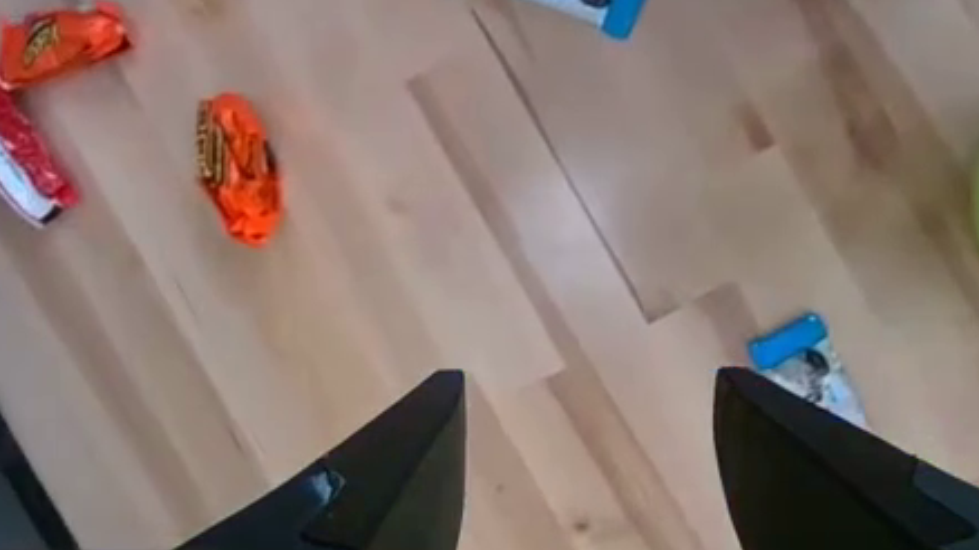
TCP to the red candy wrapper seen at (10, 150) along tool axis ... 27.9 cm
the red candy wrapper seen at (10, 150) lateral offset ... 28.6 cm to the left
